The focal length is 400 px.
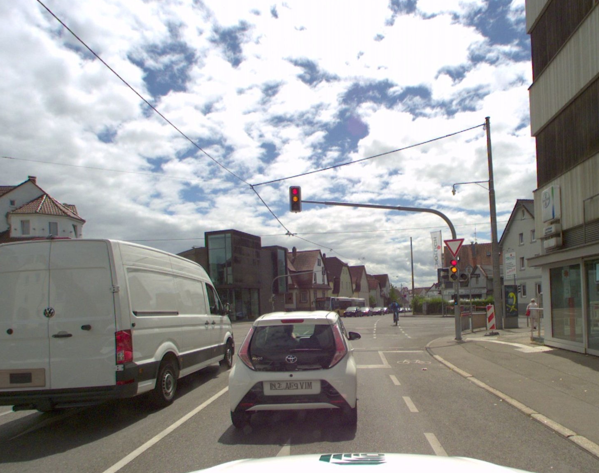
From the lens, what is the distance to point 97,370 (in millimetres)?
5357

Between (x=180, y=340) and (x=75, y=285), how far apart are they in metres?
2.02

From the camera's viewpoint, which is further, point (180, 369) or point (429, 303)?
point (429, 303)

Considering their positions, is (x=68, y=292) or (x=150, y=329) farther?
(x=150, y=329)

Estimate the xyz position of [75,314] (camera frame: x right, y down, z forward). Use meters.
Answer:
(-2.91, 1.06, 5.54)

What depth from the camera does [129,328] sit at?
5.64 m

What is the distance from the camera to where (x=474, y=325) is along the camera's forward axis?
19969 mm

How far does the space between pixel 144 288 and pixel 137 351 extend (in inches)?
37.5

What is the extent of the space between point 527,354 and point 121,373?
30.2ft

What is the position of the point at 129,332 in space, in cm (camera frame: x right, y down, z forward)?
(-228, 132, 560)

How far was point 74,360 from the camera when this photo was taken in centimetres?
540

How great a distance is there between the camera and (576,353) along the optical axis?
8789 millimetres

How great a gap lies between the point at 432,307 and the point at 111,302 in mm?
44404

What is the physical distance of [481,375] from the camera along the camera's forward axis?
24.7 feet

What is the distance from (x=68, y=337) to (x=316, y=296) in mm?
59342

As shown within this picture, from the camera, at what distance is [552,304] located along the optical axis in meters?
10.3

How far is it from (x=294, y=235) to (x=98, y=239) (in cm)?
2613

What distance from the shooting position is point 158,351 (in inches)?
246

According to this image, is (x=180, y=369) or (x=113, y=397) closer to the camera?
(x=113, y=397)

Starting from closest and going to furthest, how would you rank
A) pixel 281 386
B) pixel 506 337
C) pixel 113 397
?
pixel 281 386 < pixel 113 397 < pixel 506 337

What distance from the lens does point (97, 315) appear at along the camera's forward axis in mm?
5533

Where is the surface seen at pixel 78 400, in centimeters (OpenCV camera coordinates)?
(-284, 213, 527)

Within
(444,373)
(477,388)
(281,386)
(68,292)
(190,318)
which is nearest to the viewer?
(281,386)
